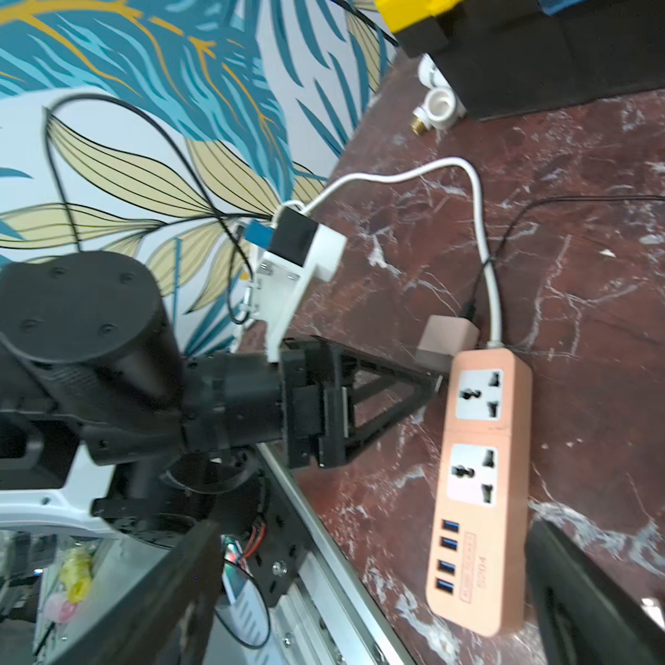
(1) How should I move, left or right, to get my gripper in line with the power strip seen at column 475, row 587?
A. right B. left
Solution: A
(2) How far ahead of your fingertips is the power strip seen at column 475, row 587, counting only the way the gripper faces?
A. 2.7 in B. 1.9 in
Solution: A
